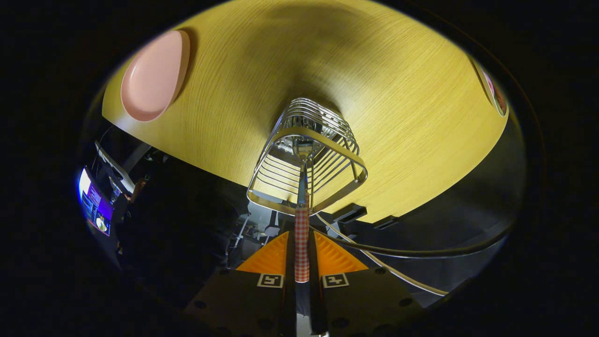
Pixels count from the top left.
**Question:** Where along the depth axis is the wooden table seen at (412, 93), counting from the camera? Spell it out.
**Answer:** One hundred twenty-two millimetres.

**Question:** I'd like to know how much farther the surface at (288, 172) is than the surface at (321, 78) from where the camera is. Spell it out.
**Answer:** One hundred seventeen millimetres.

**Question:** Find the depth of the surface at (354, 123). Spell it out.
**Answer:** One hundred seventy-one millimetres.

